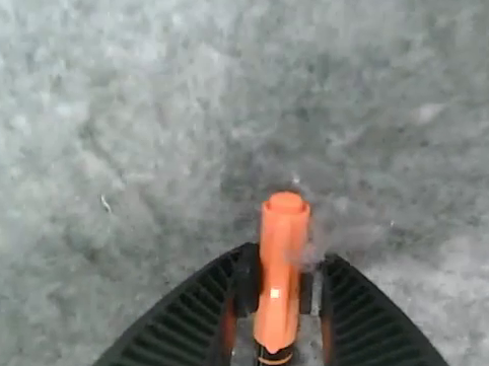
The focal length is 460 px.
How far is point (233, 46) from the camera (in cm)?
10.6
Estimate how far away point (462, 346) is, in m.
0.126
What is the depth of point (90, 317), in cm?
13.6
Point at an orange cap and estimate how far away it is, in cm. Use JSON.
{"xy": [284, 212], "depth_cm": 11.3}
